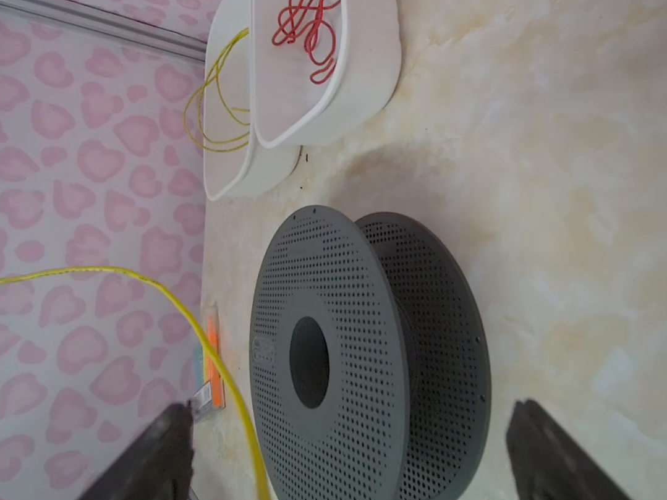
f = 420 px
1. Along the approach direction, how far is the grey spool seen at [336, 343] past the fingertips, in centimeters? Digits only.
12.6
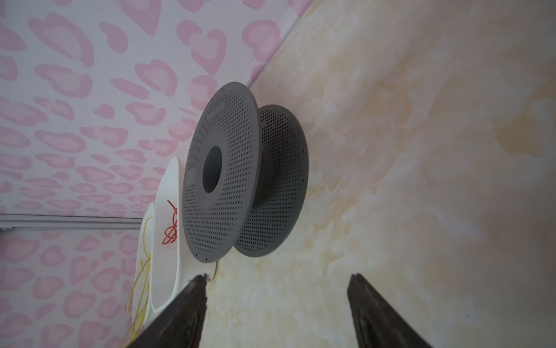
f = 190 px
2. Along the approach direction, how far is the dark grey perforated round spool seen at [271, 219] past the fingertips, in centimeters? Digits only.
12.9
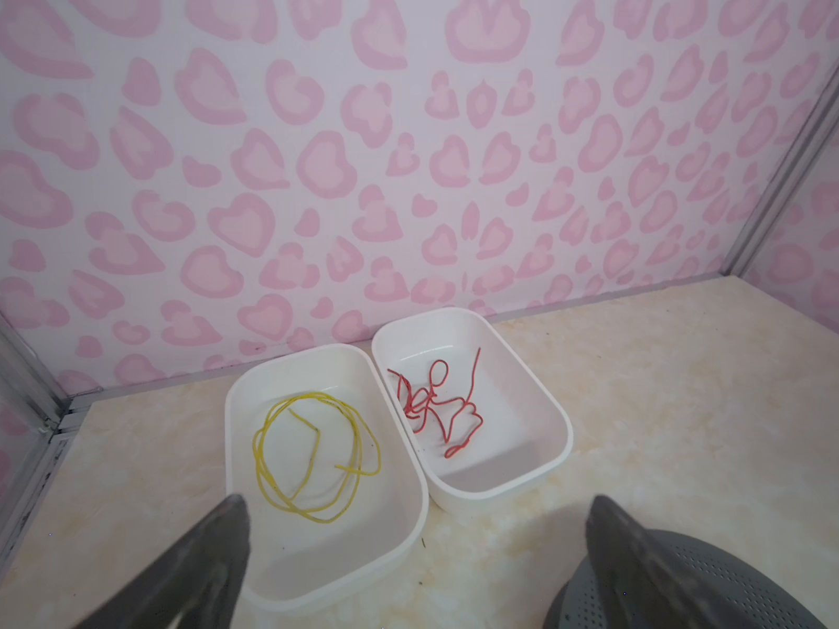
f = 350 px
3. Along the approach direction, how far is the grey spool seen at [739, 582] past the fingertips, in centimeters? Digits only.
8.6
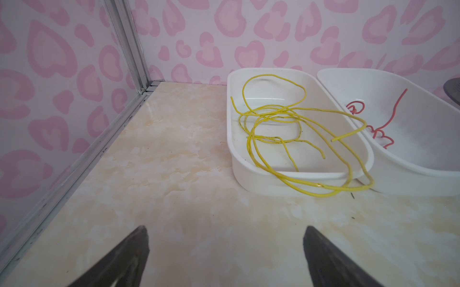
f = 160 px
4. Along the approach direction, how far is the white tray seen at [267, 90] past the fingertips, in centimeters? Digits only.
29.0
